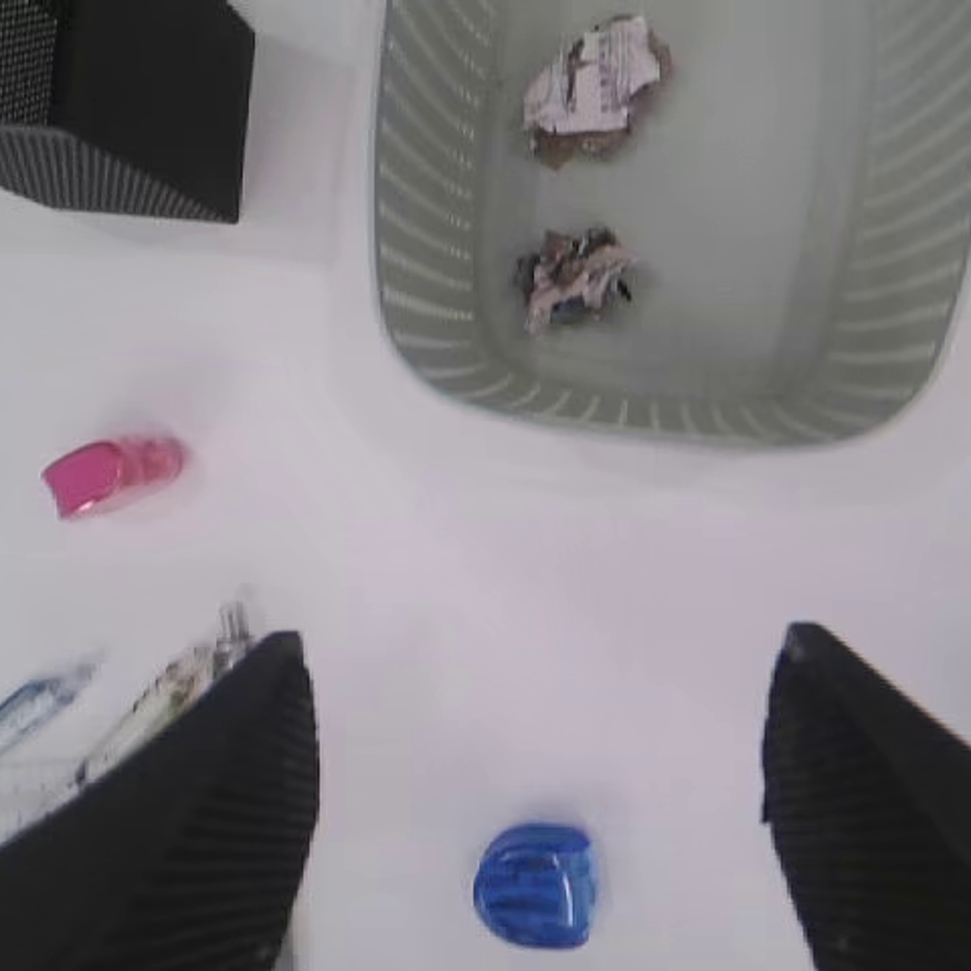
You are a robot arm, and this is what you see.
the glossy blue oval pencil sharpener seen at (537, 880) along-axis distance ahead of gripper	5.5 inches
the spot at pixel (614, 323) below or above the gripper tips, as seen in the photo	above
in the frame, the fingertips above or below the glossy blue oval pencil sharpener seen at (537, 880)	above
